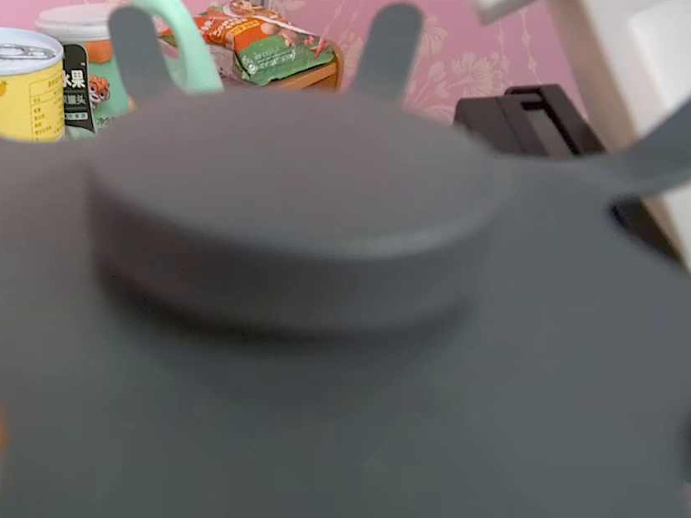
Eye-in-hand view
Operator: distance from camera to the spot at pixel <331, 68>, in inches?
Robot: Roughly 20.6 inches from the viewpoint.
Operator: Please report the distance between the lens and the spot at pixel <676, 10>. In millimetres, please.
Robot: Estimated at 105 millimetres.
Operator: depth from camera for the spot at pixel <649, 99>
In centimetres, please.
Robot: That's 11.0 centimetres.
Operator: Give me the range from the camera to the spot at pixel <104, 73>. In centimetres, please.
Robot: It's about 30.0 centimetres away.
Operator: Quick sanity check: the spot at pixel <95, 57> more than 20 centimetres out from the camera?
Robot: yep
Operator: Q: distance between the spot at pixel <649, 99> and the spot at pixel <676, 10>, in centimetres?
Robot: Roughly 1.3 centimetres.
